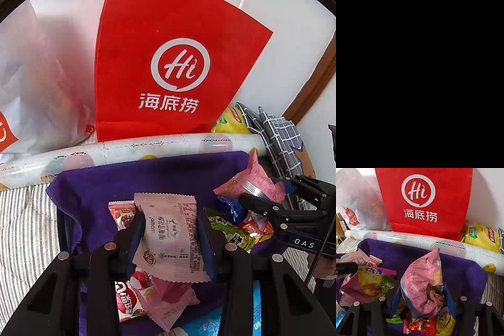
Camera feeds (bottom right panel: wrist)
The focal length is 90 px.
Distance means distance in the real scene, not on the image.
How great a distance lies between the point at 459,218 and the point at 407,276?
0.548 feet

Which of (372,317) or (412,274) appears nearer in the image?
(372,317)

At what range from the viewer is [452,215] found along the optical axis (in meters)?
0.18

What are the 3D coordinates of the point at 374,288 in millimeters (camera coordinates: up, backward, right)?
(-66, -145, -87)

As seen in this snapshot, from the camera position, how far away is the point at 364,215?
0.837 feet

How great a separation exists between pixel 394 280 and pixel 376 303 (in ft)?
0.30

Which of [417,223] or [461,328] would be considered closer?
[461,328]

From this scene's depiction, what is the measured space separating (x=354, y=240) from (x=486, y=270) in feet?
1.63

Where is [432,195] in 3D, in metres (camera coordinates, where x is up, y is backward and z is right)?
(0.123, -0.166, 0.026)

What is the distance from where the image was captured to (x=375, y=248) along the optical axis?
10.25 inches

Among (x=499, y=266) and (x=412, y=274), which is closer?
(x=412, y=274)

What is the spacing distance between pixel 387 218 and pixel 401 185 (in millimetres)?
165

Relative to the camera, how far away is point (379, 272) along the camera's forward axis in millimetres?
162

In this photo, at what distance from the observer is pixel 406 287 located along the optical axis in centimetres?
9.0

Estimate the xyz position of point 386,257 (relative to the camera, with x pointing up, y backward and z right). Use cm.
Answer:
(-1.4, -24.5, -9.4)

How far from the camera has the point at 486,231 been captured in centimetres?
22.8

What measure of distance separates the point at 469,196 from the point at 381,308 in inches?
8.40

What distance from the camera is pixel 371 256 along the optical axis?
225 mm

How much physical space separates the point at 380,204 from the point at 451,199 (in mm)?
249

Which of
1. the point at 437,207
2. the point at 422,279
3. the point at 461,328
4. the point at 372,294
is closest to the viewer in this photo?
the point at 461,328

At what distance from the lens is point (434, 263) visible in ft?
0.36

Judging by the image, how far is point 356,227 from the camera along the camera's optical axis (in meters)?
0.31

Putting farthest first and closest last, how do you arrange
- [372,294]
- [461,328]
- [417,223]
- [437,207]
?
1. [417,223]
2. [437,207]
3. [372,294]
4. [461,328]
